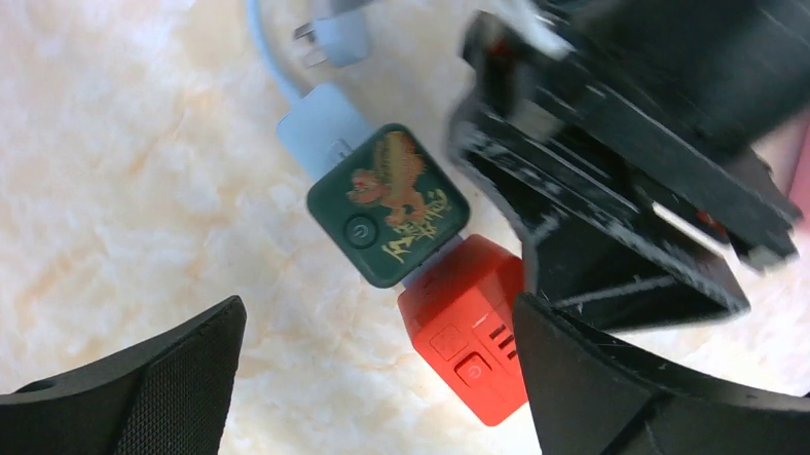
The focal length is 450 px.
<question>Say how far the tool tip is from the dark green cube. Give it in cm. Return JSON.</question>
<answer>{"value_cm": 5.9}</answer>
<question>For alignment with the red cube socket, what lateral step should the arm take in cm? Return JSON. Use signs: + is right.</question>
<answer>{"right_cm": 3.3}</answer>
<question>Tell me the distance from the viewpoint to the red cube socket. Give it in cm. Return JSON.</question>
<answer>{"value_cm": 19.3}</answer>
